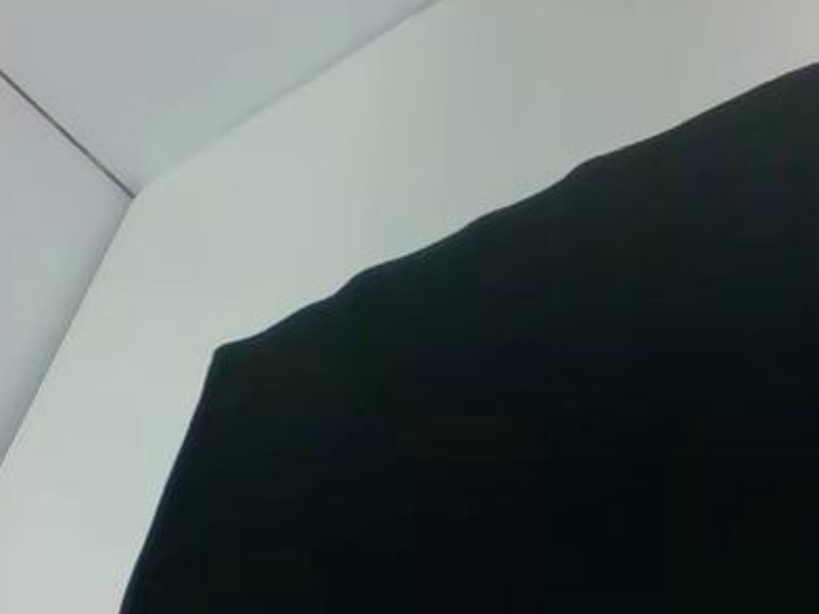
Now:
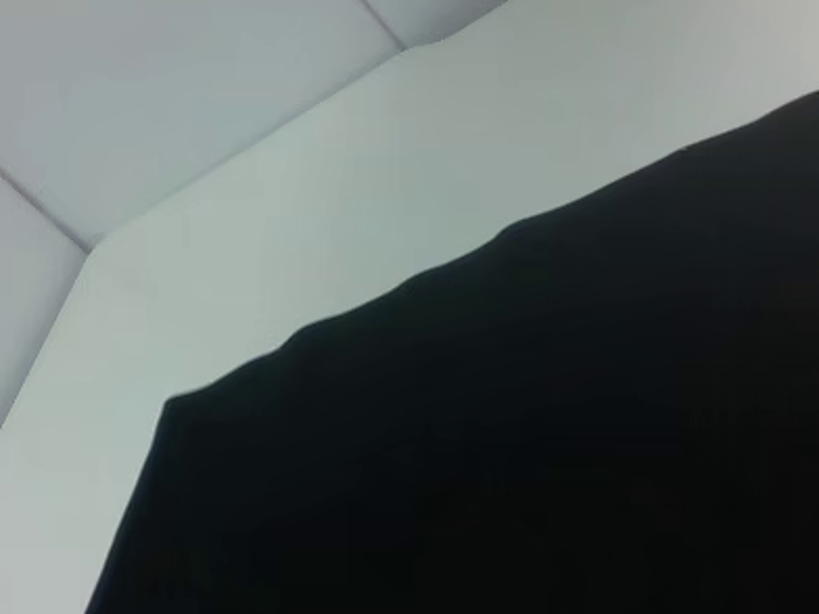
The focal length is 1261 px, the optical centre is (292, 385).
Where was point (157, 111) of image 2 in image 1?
[205, 51]
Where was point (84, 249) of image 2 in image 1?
[129, 194]
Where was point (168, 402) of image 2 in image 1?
[218, 349]
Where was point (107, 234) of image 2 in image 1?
[152, 180]
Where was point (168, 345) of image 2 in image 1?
[218, 294]
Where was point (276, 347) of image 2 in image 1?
[333, 293]
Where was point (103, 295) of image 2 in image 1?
[149, 243]
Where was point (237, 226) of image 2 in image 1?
[289, 170]
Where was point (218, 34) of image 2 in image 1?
out of view
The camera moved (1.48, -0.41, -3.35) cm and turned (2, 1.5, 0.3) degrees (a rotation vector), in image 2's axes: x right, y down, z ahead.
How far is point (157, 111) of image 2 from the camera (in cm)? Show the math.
Match in image 1: (205, 51)
Lens distortion: small
Corrected for the turn = (205, 51) rotated by (-2, -1.5, -0.3) degrees = (171, 98)
Parallax in x = 171 - 157 = 14 px
Pixels from centre = 171 - 292 = -121 px
Depth = (focal length * move right - pixels from centre * move ahead) / parallax = (1261 * 1.48 - (-121) * (-3.35)) / 14 = (1866.28 - 405.35) / 14 = 1460.93 / 14 = 104.4 cm
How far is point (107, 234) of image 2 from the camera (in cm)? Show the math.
Match in image 1: (152, 180)
Lens distortion: small
Corrected for the turn = (152, 180) rotated by (-2, -1.5, -0.3) degrees = (118, 225)
Parallax in x = 118 - 107 = 11 px
Pixels from centre = 118 - 292 = -174 px
Depth = (focal length * move right - pixels from centre * move ahead) / parallax = (1261 * 1.48 - (-174) * (-3.35)) / 11 = (1866.28 - 582.9) / 11 = 1283.38 / 11 = 116.7 cm
